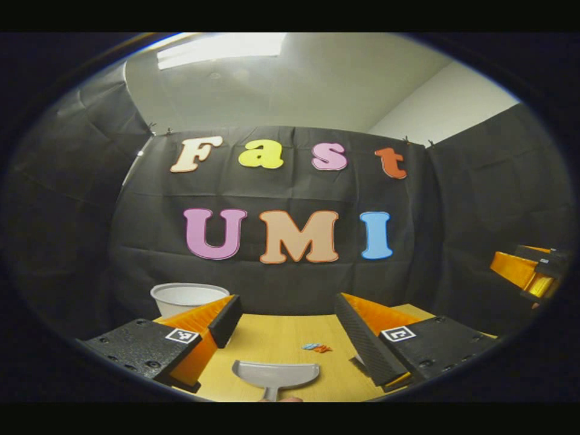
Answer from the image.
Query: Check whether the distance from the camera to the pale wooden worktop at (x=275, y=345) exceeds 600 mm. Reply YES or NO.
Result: NO
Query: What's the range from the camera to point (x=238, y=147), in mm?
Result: 837
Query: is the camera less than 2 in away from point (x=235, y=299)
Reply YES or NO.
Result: NO
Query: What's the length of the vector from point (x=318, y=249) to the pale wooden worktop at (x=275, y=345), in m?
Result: 0.432
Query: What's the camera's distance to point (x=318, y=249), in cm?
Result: 73.1
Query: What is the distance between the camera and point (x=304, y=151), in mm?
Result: 857
